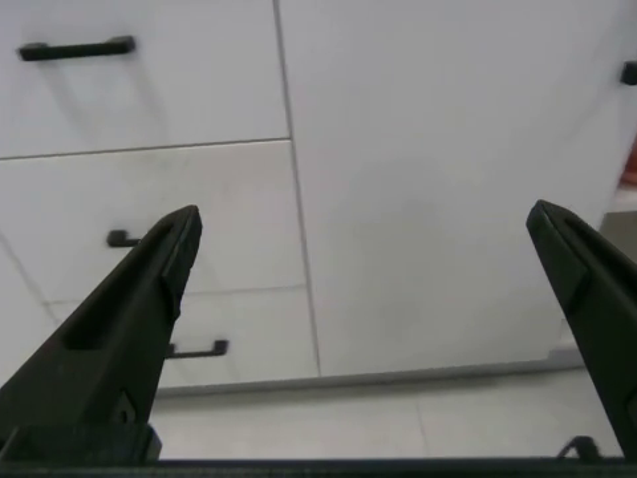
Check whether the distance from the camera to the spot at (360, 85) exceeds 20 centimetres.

Yes

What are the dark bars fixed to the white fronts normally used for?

They are handles, gripped to pull something open.

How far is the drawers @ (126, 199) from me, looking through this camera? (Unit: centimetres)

53.0 centimetres

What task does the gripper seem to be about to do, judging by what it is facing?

Opening a cabinet or drawer

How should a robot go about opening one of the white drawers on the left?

Grip its dark handle firmly and pull it straight out slowly.

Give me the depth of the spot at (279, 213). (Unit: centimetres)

53.6 centimetres

